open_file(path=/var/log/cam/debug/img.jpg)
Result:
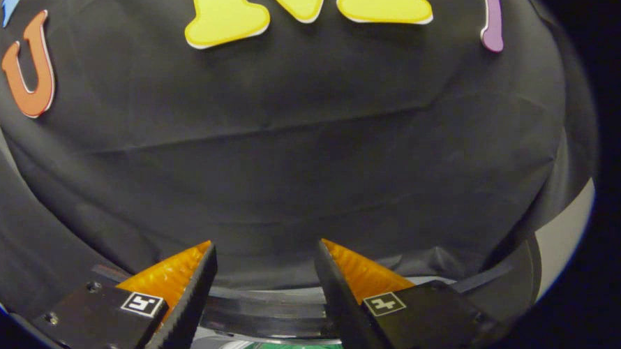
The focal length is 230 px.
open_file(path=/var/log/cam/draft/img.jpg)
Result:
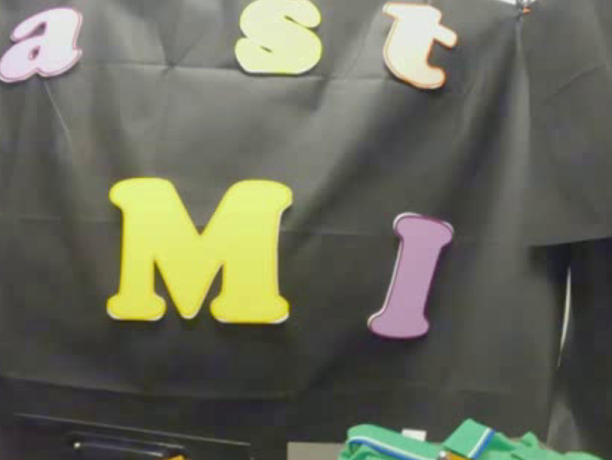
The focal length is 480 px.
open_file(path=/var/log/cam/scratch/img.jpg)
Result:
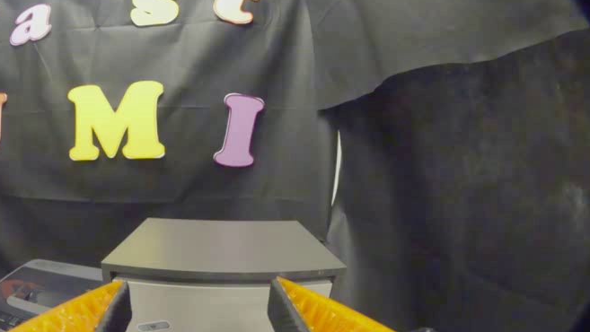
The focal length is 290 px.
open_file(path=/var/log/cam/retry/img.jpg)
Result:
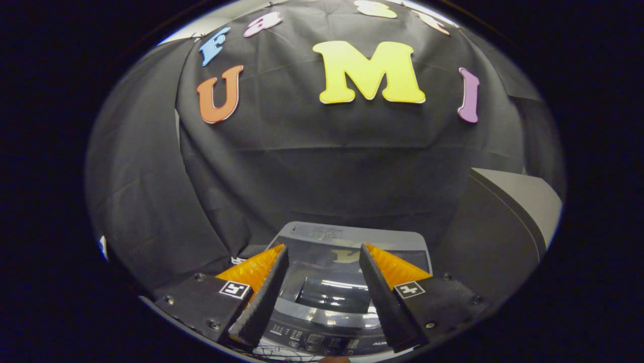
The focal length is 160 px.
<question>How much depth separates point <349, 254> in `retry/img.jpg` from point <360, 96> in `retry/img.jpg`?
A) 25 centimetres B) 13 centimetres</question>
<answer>B</answer>
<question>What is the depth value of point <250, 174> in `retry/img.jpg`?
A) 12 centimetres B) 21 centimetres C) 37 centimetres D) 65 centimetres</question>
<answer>D</answer>
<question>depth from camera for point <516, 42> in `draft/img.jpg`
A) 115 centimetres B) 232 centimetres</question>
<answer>A</answer>
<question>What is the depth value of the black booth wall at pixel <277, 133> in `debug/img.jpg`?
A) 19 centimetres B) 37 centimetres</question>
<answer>B</answer>
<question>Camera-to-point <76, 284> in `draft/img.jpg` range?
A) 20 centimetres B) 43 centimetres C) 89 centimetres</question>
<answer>C</answer>
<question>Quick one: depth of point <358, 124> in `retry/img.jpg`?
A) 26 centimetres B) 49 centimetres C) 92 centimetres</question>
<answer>B</answer>
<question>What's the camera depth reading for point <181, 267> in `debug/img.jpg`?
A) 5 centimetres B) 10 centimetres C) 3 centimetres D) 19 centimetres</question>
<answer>B</answer>
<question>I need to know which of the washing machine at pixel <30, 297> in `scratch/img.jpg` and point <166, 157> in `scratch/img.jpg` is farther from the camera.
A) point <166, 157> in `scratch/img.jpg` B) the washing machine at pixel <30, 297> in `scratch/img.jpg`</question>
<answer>A</answer>
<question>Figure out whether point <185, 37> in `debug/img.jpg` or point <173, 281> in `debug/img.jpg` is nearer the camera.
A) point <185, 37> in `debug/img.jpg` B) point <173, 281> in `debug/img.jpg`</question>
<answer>B</answer>
